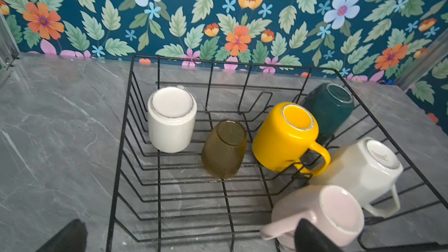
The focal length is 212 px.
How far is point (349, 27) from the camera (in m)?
0.58
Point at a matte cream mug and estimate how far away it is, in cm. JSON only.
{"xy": [170, 118], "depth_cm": 33.2}
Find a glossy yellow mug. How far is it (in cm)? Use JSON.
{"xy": [284, 135], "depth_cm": 33.1}
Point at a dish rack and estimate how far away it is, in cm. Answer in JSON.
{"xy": [183, 190], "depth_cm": 36.4}
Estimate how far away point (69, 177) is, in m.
0.35
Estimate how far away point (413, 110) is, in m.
0.63
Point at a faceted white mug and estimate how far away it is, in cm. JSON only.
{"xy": [367, 171], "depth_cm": 29.2}
